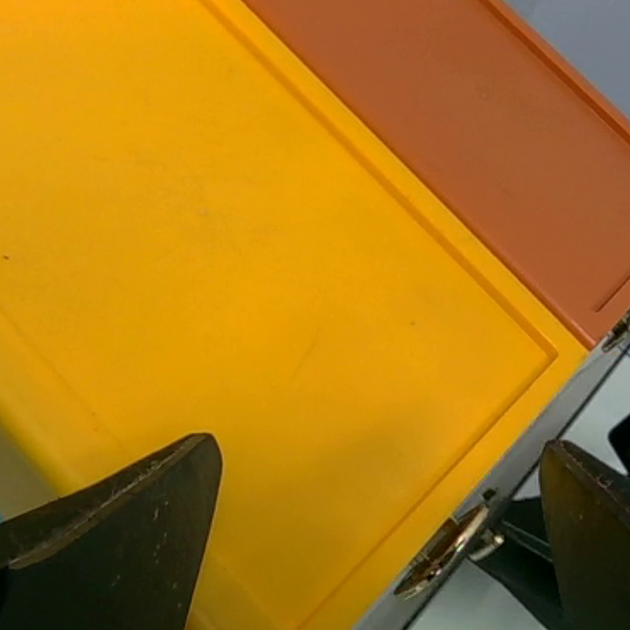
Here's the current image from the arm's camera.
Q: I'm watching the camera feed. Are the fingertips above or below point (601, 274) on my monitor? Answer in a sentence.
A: The fingertips appear below point (601, 274) in the 2D image.
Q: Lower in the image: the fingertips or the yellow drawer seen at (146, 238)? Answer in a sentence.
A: In the image, the fingertips appear lower than the yellow drawer seen at (146, 238).
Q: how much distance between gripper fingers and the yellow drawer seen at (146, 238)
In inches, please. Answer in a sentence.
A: The yellow drawer seen at (146, 238) is located 3.7 inches from the end effector's fingertips.
